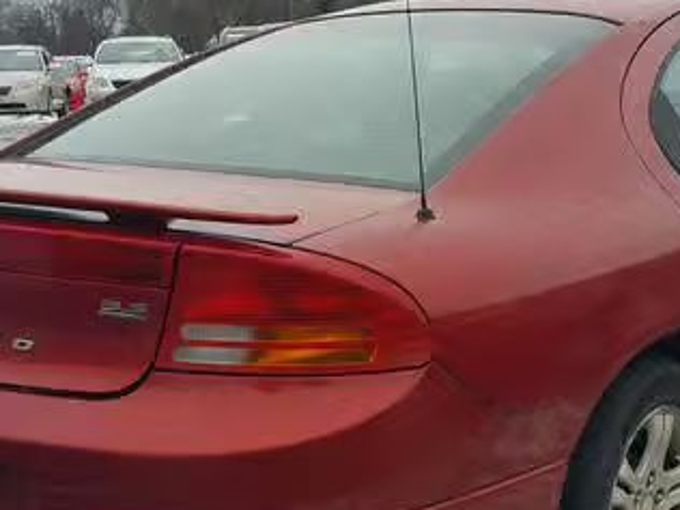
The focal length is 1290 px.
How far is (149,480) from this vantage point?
207 cm

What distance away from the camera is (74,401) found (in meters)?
2.16

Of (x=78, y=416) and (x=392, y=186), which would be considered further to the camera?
(x=392, y=186)

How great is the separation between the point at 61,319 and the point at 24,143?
4.11ft

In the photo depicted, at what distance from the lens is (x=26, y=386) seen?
7.23ft

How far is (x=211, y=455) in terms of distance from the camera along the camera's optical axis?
205cm

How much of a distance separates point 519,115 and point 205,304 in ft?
2.92

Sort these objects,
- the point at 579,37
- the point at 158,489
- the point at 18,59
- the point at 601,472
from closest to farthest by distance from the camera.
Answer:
the point at 158,489 < the point at 601,472 < the point at 579,37 < the point at 18,59

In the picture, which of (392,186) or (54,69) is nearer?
(392,186)

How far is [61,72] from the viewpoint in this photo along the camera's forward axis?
1031 inches

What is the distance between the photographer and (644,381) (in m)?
2.61

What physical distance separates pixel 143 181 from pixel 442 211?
24.9 inches

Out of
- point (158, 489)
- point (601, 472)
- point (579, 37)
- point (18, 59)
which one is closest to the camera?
point (158, 489)

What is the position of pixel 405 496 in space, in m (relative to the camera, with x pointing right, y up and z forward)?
(0.11, -0.41, 2.16)

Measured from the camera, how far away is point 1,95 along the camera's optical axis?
23.4 meters

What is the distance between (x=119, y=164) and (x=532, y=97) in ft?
3.01

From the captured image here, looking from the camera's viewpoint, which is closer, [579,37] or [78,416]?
[78,416]

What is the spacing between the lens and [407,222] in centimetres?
233

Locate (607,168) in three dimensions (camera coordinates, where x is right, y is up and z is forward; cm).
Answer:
(56, 18, 269)

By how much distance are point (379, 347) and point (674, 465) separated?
1.00 metres

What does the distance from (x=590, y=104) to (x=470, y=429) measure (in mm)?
888

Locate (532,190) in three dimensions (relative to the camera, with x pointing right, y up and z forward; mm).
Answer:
(380, 127, 2530)

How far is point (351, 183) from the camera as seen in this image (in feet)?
8.39
